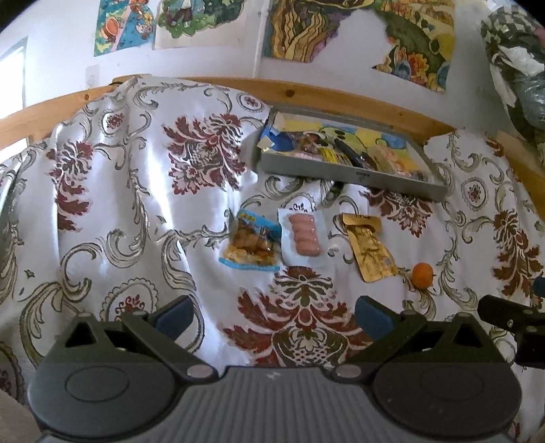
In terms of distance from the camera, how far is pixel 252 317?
237 millimetres

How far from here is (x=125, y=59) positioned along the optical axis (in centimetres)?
51.3

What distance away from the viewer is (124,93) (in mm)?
360

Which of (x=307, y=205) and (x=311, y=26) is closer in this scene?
(x=307, y=205)

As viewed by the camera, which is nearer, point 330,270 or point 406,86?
point 330,270

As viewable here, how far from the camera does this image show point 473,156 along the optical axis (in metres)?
0.405

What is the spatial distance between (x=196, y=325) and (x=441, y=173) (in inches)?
20.80

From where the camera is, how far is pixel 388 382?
5.1 cm

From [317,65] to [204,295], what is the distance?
609 millimetres

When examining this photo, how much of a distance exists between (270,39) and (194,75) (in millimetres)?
226

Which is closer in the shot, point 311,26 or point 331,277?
point 331,277

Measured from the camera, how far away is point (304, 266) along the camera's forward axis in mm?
312

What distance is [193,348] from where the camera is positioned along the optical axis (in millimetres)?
174

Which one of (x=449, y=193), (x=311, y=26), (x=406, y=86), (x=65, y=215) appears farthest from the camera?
(x=406, y=86)

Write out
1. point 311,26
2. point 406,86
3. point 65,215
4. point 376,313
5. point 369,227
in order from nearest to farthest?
point 376,313 < point 65,215 < point 369,227 < point 311,26 < point 406,86

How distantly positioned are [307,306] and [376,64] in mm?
634

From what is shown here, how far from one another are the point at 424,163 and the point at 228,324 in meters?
0.513

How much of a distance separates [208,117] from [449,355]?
457mm

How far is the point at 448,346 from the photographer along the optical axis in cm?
6.1

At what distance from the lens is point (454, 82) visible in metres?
0.499

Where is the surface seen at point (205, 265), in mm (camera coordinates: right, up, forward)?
(-78, -33, 278)

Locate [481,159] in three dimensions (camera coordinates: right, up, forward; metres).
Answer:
(0.439, 0.164, 0.384)

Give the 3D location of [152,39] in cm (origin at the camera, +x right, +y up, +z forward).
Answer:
(-34.4, 55.5, 48.5)
